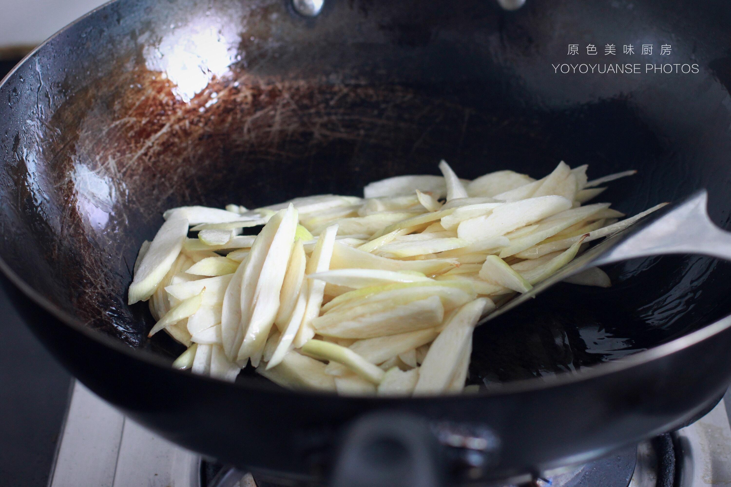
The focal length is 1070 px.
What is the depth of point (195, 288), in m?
0.415
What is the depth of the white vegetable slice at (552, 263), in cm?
41.3
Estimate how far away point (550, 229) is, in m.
0.432
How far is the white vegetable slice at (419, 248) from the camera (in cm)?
42.2
